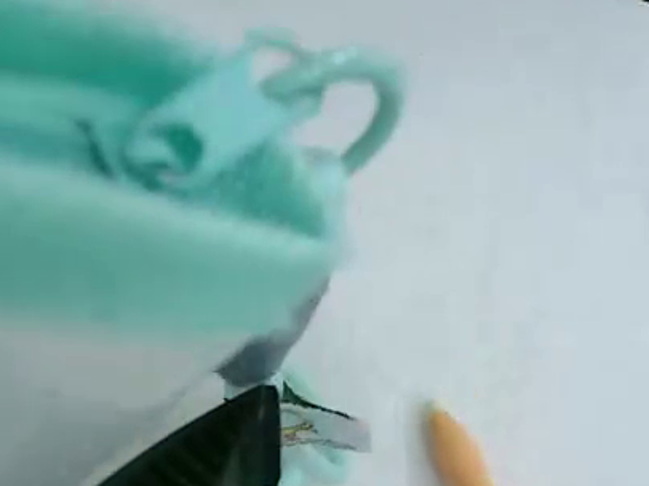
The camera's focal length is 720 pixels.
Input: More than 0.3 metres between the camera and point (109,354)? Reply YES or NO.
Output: NO
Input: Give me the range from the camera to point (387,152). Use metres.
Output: 0.264 metres
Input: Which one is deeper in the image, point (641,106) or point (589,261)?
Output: point (641,106)
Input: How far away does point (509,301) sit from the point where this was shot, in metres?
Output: 0.242 metres
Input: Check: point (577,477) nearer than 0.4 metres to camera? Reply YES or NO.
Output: YES
